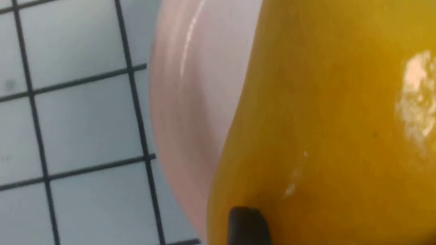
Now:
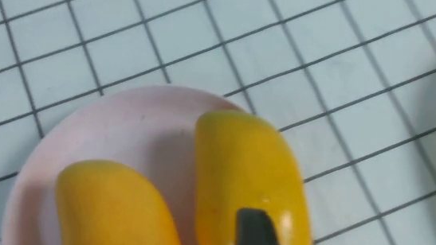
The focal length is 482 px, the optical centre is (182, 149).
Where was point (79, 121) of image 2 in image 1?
out of view
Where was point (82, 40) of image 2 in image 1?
out of view
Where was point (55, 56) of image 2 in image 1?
out of view
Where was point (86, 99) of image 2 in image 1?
out of view
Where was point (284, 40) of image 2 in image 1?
out of view
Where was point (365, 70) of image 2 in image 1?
out of view
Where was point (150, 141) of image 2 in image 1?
out of view
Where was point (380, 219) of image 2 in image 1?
out of view
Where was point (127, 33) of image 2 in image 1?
out of view
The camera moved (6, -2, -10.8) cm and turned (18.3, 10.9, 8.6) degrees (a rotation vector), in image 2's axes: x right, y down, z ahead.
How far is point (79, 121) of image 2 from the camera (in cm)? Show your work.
Same point in image 1: out of view, so can't triangulate
Depth by eye ~ 32.9 cm
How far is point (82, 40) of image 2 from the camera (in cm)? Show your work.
Same point in image 1: out of view, so can't triangulate
Depth by eye ~ 36.7 cm
